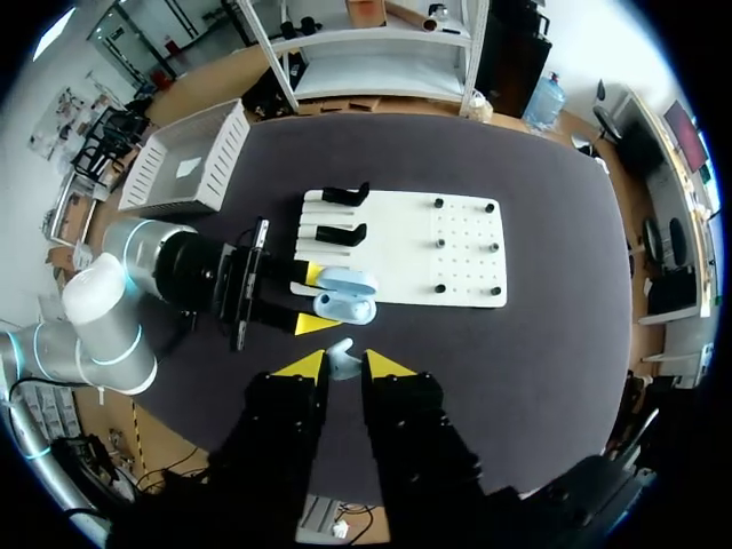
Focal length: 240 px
Question: Of pixel (240, 86) and pixel (381, 286), which lies nearer to the camera?
Answer: Pixel (381, 286).

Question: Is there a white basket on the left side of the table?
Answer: Yes, there is.

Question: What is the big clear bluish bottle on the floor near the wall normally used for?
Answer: It is normally used to hold drinking water, often for a water dispenser.

Question: How far does the open case at (344, 294) lie from the point of view of this shot?
Answer: Estimated at 0.192 meters.

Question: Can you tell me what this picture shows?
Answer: Two robot grippers with yellow-tipped fingers work over a dark table, one holding an open light-blue case and the other a small pale object, with a white pegged board and a white basket nearby.

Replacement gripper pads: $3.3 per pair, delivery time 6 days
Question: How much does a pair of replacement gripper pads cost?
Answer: $3.3 per pair

Question: Between the open case at (344, 294) and pixel (279, 167), what's the distance?
Answer: I'd say 0.306 meters.

Question: Determine whether pixel (399, 84) is positioned farther from the camera than pixel (466, 270). Write 1 for yes and 0 for no.
Answer: 1

